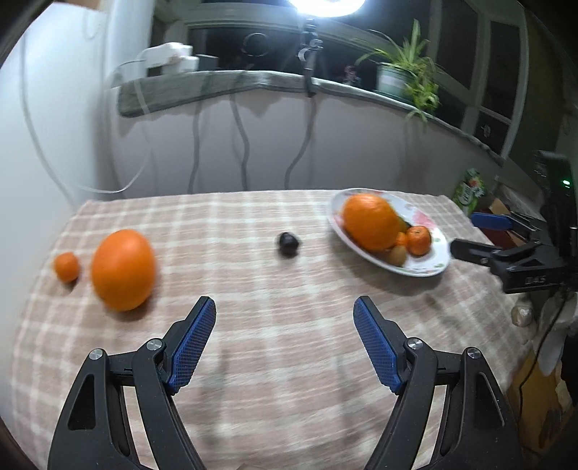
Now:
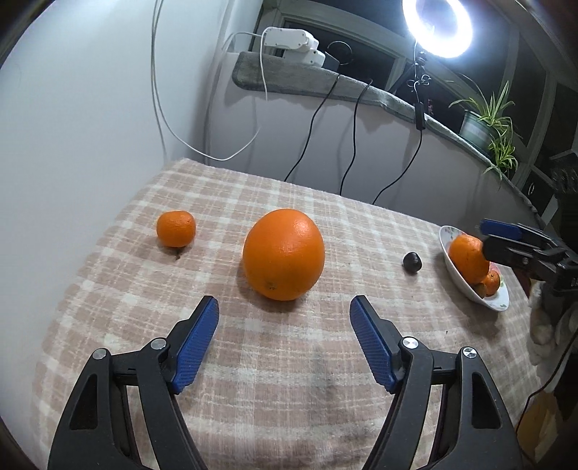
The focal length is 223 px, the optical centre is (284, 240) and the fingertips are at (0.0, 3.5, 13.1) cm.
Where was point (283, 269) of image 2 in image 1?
[108, 285]
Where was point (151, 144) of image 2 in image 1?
[52, 196]
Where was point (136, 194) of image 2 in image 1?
[52, 245]
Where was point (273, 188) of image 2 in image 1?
[151, 206]
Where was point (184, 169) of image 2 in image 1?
[84, 211]
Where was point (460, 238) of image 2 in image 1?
[352, 201]
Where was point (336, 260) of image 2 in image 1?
[191, 263]
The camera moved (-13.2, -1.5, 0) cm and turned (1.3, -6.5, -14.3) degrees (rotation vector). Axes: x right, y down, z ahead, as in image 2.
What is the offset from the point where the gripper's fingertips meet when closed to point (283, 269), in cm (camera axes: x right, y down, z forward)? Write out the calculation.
In image 1: (108, 285)
Lens distortion: too large to triangulate
Depth ≈ 14.6 cm
Right of the camera = (x - centre x) × depth / focal length = (283 - 284) × 14.6 / 223 = -0.1 cm
Down from the camera = (y - centre y) × depth / focal length = (269 - 240) × 14.6 / 223 = 1.9 cm
From the fingertips = (right, down, depth) - fingertips = (-0.1, 1.9, 14.6) - (0.0, 3.5, 13.1) = (-0.1, -1.6, 1.5) cm
Between the fingers? no
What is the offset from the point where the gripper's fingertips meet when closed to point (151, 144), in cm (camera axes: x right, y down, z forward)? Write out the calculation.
In image 1: (52, 196)
Lens distortion: too large to triangulate
Depth ≈ 23.6 cm
Right of the camera ≈ -17.7 cm
Down from the camera ≈ -12.7 cm
From the fingertips = (right, down, depth) - fingertips = (-17.7, -12.7, 23.6) - (0.0, 3.5, 13.1) = (-17.7, -16.2, 10.5) cm
Between the fingers? no
